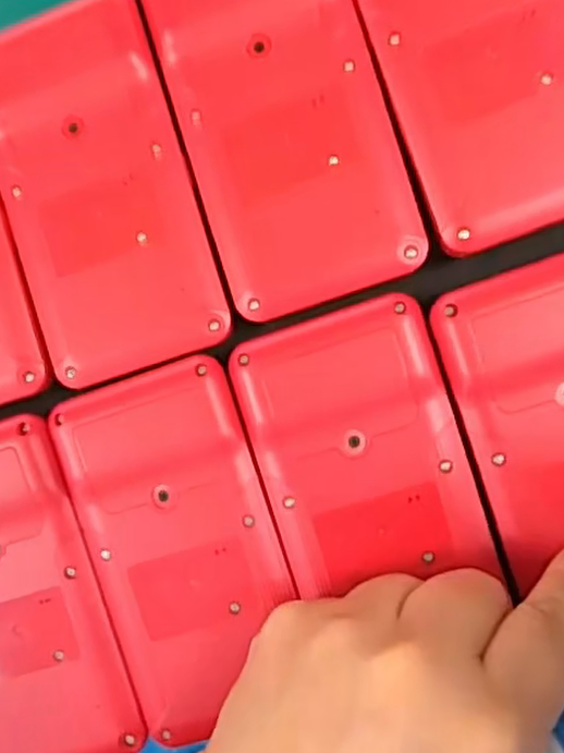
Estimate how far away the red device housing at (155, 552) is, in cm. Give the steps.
Edges: (91, 391), (205, 740)
Physical size ≈ 11.9 cm
Size in the image = √((205 − 91)² + (740 − 391)²) = 367 px
Focal length ≈ 730 px
Depth = focal length × physical size ÷ size in the image = 730 × 11.9 ÷ 367 = 23.7 cm
